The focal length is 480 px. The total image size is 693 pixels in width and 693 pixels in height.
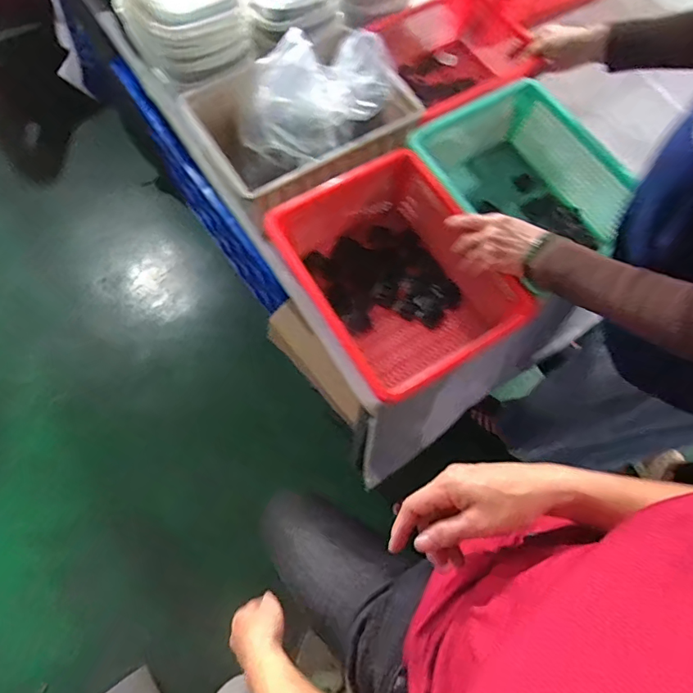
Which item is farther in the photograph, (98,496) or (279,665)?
(98,496)

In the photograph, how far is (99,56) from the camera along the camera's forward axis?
1.262 m

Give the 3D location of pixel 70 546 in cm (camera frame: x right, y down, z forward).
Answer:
(-71.5, 51.8, 123.8)

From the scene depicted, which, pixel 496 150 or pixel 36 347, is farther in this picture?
pixel 36 347

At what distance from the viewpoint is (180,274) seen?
1548mm

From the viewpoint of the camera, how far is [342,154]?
673 millimetres

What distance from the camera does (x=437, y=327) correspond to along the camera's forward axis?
702mm

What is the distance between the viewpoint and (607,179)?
28.02 inches

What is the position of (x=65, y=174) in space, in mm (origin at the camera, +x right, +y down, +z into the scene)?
(-974, -597, 1657)

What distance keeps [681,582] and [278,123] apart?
0.700 metres

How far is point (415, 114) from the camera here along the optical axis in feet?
2.311

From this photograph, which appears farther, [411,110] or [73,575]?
[73,575]

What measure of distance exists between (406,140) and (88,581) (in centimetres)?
127.6

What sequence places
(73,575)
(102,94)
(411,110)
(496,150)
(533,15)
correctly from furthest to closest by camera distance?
(102,94), (73,575), (533,15), (496,150), (411,110)

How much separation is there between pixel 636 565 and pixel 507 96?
72.2cm

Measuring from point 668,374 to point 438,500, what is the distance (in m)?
0.430

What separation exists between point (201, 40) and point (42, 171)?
1319 millimetres

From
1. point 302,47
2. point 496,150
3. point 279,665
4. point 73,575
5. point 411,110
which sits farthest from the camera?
point 73,575

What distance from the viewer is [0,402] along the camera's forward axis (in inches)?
53.28

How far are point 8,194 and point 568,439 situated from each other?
6.141ft

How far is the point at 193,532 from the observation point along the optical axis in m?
1.270

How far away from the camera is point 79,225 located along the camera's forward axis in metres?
1.600

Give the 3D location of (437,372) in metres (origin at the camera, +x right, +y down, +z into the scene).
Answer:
(0.107, 0.031, 0.568)
